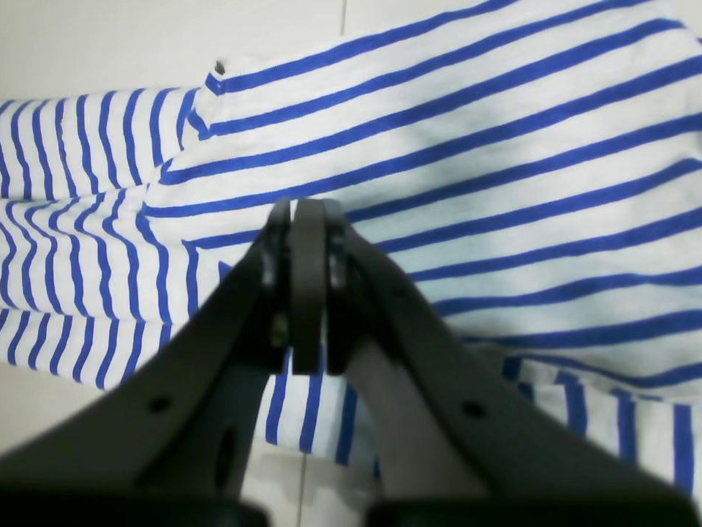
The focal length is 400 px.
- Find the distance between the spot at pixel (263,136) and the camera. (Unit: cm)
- 21.2 cm.
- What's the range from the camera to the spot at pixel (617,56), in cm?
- 17.7 cm.
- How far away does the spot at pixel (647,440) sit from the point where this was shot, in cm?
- 17.6 cm.
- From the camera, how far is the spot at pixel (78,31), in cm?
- 24.1 cm.
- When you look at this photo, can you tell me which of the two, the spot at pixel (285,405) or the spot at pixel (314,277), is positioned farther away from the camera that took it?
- The spot at pixel (285,405).
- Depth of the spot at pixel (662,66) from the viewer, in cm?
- 17.3 cm.
